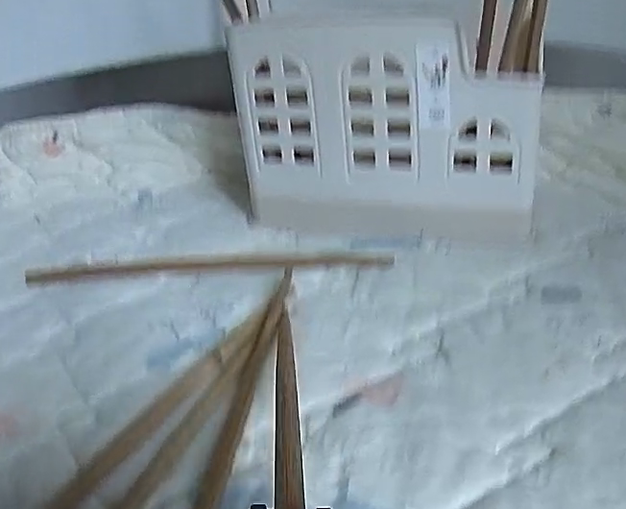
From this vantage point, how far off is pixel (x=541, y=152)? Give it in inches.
17.2
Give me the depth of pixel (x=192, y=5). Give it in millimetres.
484
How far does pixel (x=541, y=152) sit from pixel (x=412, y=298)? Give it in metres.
0.209
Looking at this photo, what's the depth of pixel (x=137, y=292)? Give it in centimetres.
34.2
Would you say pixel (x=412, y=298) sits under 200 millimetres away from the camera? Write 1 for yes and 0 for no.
0
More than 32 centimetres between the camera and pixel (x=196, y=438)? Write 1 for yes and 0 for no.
0
